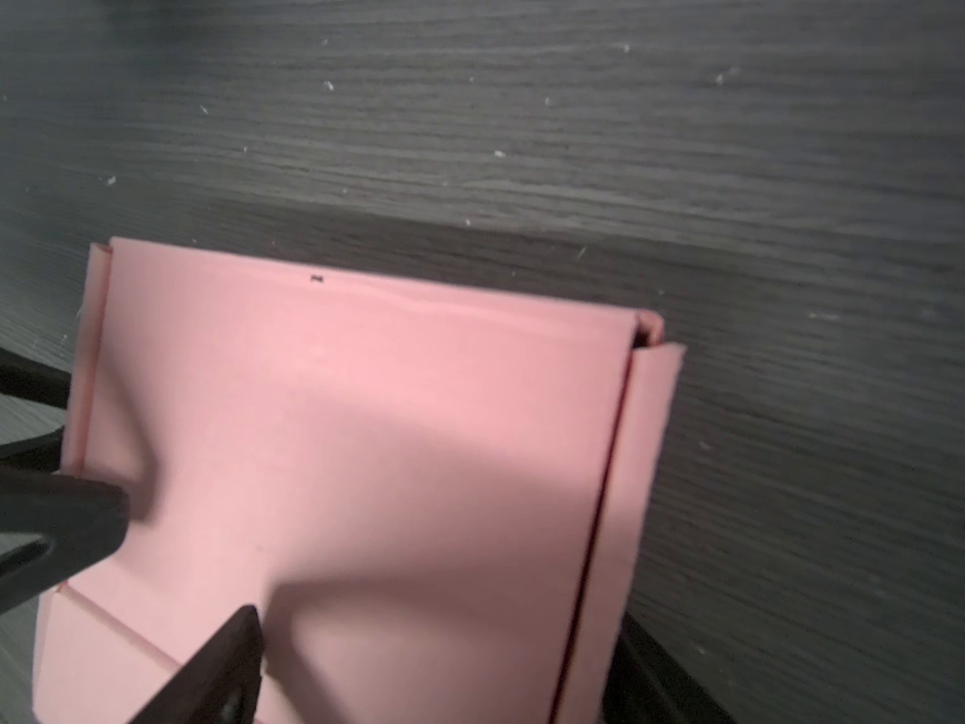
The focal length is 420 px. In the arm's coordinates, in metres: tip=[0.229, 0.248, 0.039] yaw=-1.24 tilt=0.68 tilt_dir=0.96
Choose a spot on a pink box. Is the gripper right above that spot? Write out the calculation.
Pink box: at (379, 451)
Spot straight below the gripper: (437, 624)
Error right in the picture ≈ -0.005 m
Error up in the picture ≈ 0.037 m
Picture right, in the arm's axes = (cos(yaw), sin(yaw)) = (cos(-1.24), sin(-1.24)) = (0.325, -0.946)
Picture up, in the arm's axes = (-sin(yaw), cos(yaw)) = (0.946, 0.325)
Move = error right × picture right + error up × picture up = -0.005 × (0.325, -0.946) + 0.037 × (0.946, 0.325) = (0.033, 0.017) m
New position = tip + move = (0.229, 0.248) + (0.033, 0.017) = (0.262, 0.265) m
Distance to move = √(0.033² + 0.017²) = 0.037 m
Lined up (within 0.02 m)? 0.037 ≥ 0.02, so no
